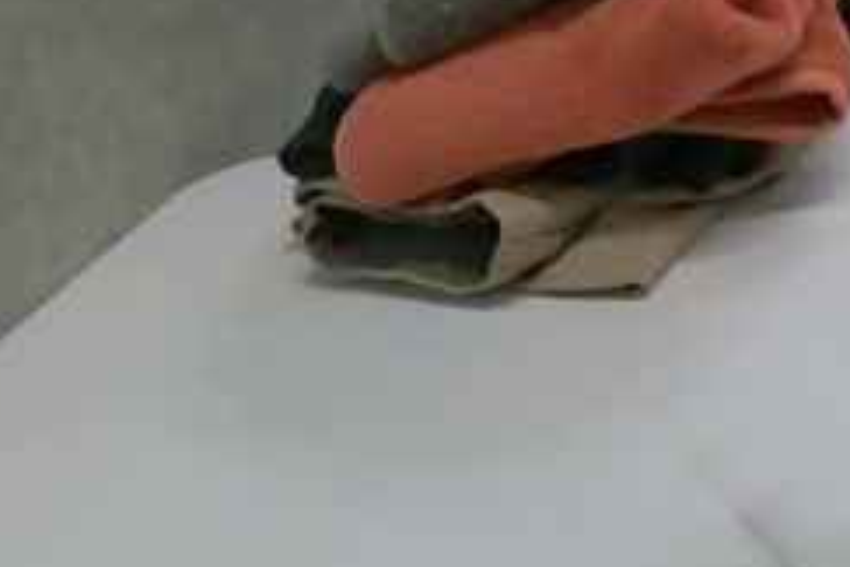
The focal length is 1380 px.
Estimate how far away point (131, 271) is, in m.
0.85
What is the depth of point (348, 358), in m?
0.61
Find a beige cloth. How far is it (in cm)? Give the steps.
Location: (536, 239)
Endpoints: (544, 179), (552, 290)
Size in the image = √((552 - 544)² + (290 - 179)²) = 111 px
True size ≈ 4.8 cm
Depth = focal length · true size / size in the image = 1380 · 4.8 / 111 = 59.7 cm
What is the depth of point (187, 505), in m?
0.55
